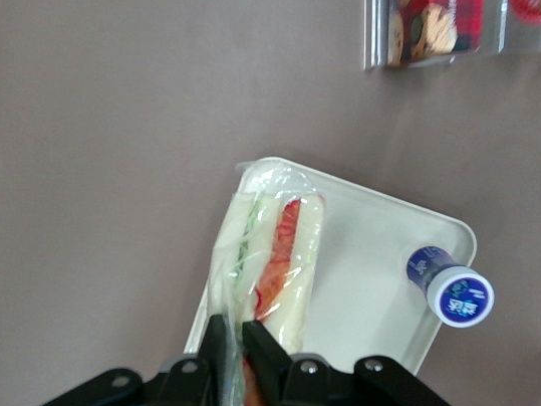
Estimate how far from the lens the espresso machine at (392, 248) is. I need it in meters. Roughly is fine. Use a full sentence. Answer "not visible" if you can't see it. not visible
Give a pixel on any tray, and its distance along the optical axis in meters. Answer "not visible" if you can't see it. (363, 250), 0.43 m
